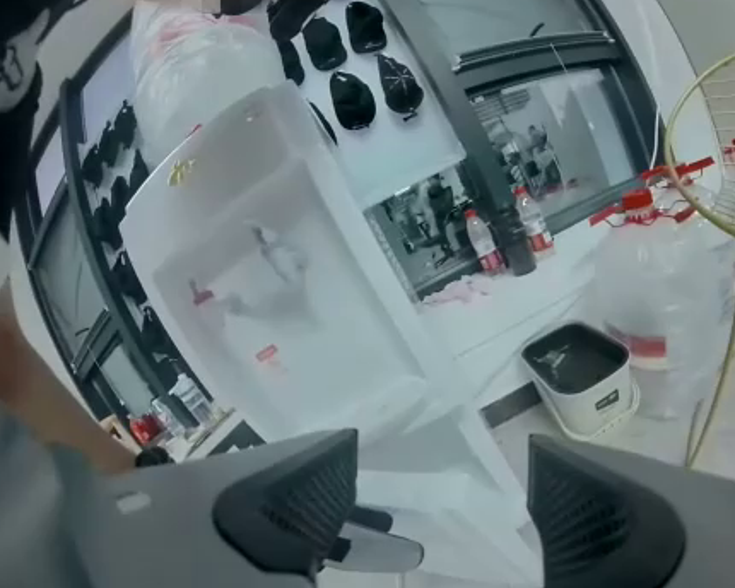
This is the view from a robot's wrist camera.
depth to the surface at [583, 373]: 46 cm
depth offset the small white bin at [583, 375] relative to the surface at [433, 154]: -42 cm
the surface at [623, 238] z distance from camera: 35 cm
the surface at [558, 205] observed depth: 91 cm
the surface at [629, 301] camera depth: 34 cm
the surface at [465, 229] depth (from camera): 93 cm
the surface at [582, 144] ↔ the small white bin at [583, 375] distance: 109 cm
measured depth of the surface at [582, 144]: 85 cm
